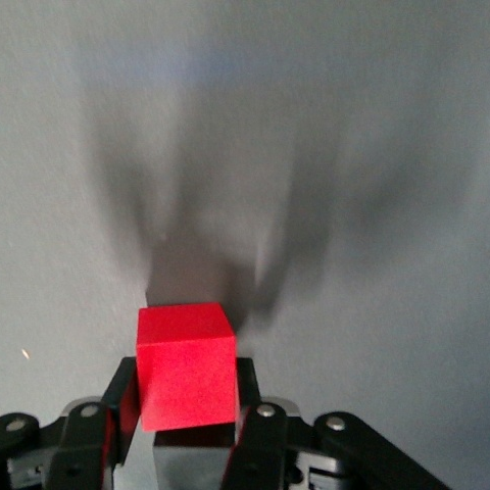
Prompt: Tell me how wide the red cube at (185, 341) is.
Response: 0.035 metres

